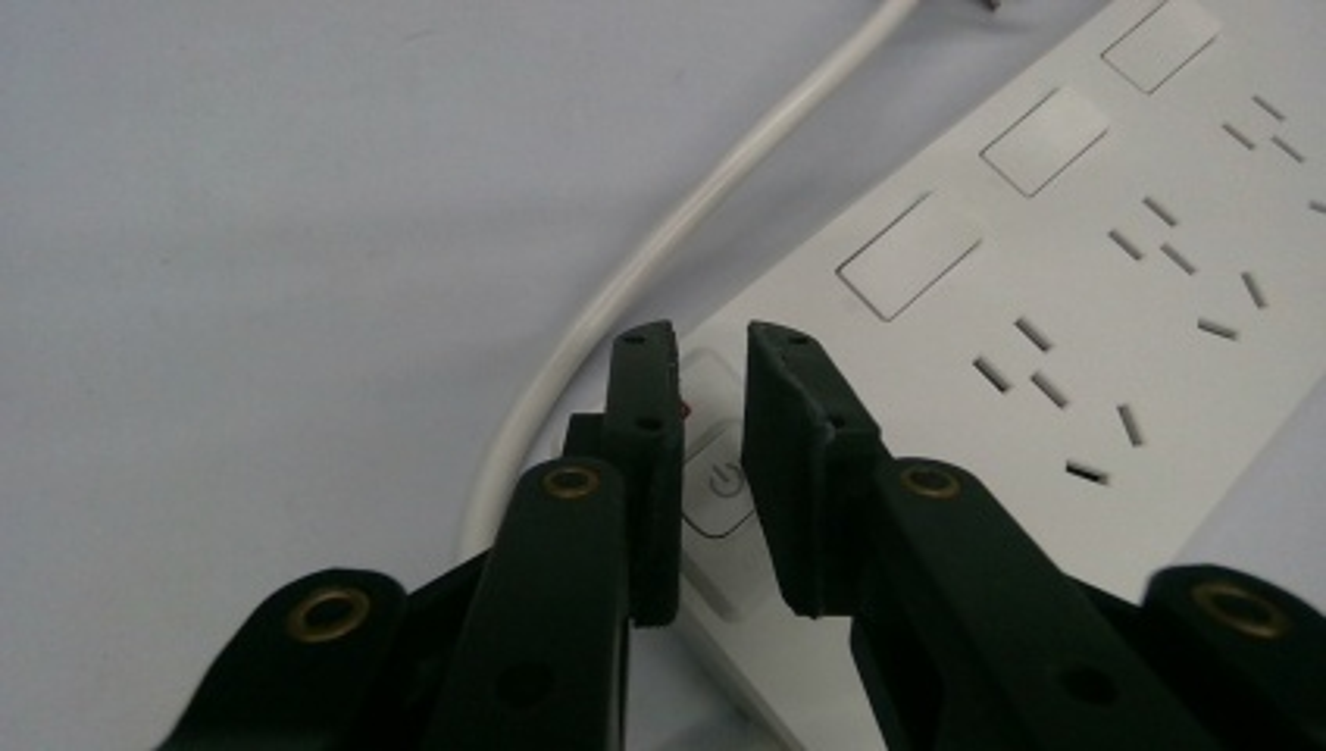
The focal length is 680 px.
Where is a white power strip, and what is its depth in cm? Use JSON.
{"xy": [1055, 298], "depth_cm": 12.9}
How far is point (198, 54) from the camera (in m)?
0.161
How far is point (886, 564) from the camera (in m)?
0.068
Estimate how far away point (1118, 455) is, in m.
0.120
